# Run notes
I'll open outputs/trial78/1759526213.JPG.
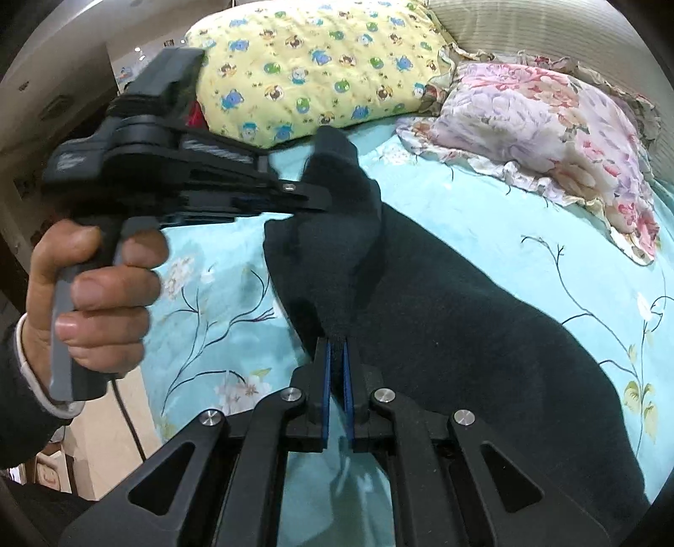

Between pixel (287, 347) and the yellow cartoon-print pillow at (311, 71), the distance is 415 mm.
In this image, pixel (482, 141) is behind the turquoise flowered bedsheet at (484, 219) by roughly 58 mm.
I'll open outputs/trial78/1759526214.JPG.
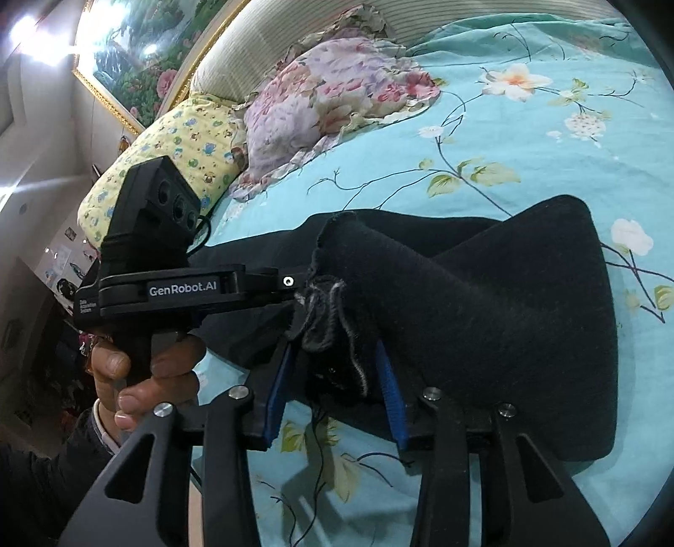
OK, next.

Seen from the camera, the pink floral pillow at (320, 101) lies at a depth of 373 mm.
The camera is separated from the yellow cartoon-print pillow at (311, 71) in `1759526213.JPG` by 326 mm.
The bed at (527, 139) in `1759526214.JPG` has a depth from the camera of 165 mm.
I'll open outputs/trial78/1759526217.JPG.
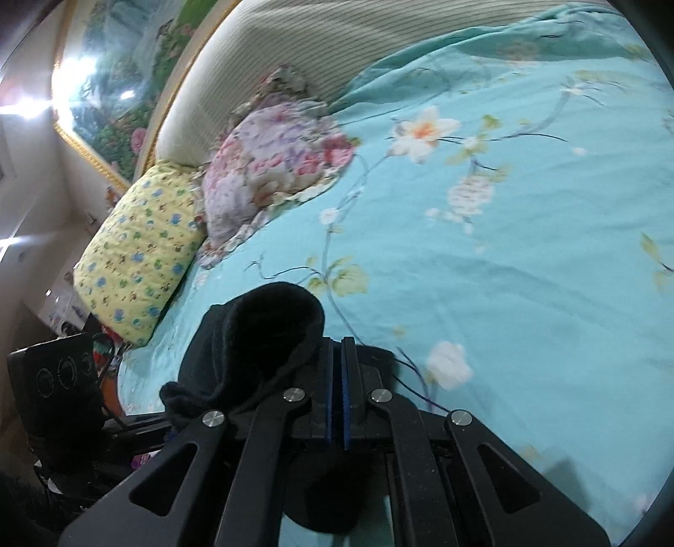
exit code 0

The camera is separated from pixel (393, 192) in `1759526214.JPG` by 239 mm.
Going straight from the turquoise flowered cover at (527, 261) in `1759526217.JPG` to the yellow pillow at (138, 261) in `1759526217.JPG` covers 783 mm.
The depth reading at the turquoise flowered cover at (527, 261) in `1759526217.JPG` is 122 mm.
